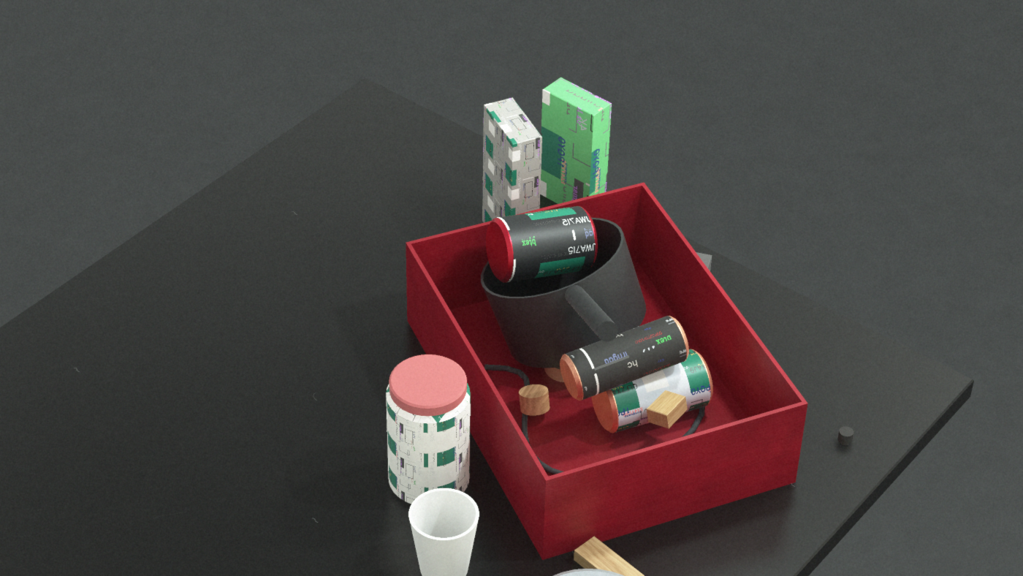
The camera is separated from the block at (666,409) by 2.3 meters.
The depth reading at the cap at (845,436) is 2.3 meters.
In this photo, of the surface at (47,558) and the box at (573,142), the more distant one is the box at (573,142).
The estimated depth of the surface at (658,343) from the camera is 2.3 meters.
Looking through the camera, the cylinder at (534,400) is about 2.3 meters away.
